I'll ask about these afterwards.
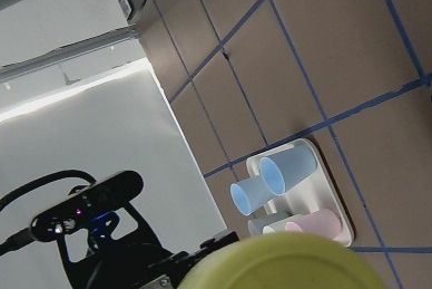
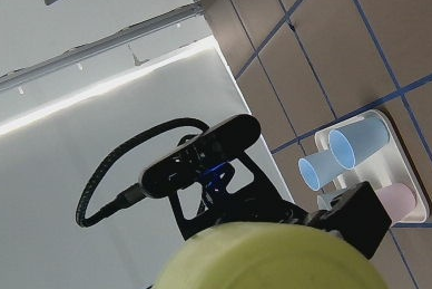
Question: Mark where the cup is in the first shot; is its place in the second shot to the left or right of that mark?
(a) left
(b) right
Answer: b

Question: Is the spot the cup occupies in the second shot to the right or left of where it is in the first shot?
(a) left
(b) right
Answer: b

